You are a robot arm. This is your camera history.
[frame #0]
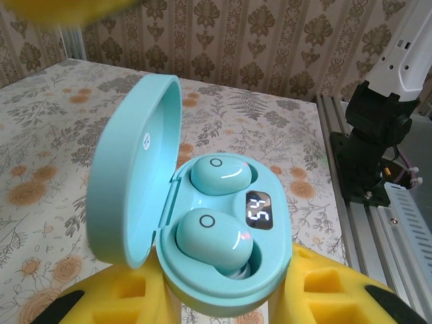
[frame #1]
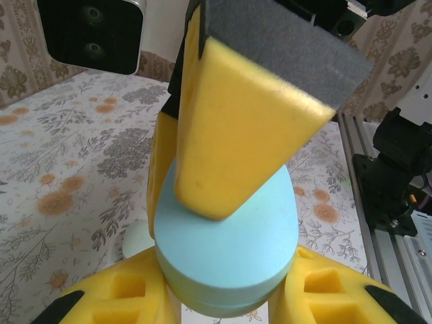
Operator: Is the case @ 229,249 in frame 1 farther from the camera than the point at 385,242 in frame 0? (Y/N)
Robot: N
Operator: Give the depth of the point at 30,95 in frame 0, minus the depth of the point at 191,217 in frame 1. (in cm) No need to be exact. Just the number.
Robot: 49
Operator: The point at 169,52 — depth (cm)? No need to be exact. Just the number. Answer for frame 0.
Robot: 75
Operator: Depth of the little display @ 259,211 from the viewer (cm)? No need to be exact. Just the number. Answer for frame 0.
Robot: 8
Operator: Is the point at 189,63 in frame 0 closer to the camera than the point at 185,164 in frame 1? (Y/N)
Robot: N
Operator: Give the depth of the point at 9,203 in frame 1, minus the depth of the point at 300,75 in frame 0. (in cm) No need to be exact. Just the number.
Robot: -36
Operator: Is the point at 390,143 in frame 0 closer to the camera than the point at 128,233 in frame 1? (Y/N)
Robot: N
